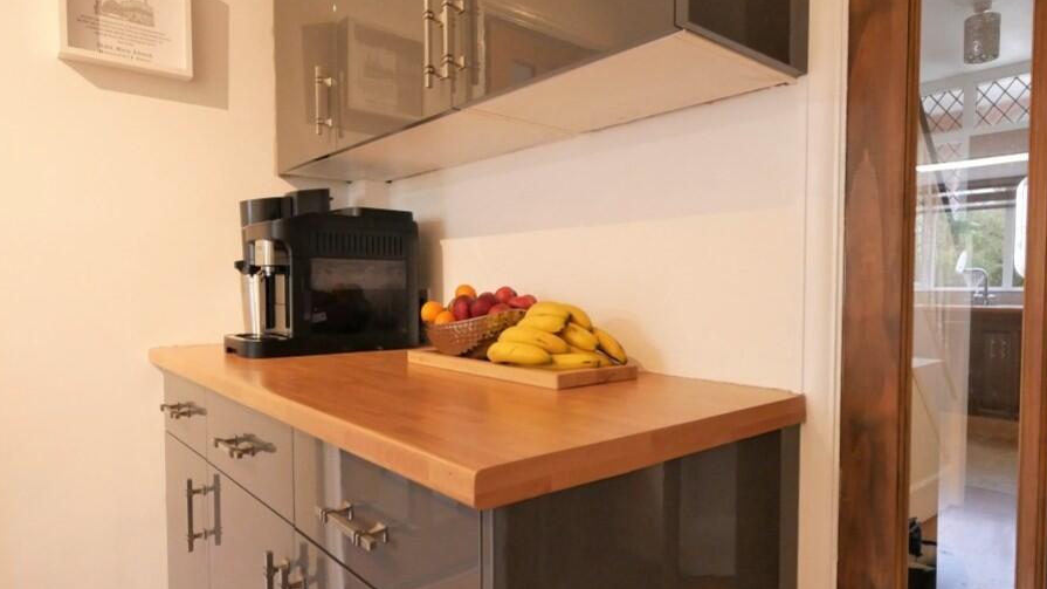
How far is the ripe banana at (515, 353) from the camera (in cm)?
113.5
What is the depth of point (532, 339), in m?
1.10
